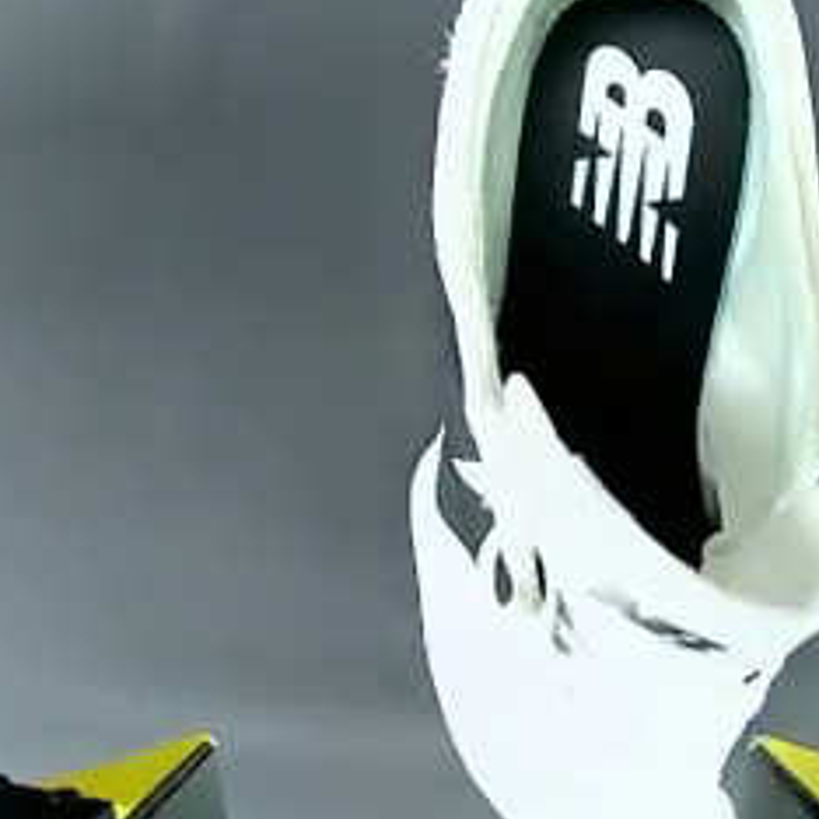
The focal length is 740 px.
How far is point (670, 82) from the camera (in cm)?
16.2
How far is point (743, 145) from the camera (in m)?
0.162
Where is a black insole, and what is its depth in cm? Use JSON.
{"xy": [631, 127], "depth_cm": 16.9}
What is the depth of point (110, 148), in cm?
22.4
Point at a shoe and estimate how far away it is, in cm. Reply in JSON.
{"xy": [663, 365], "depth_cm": 19.0}
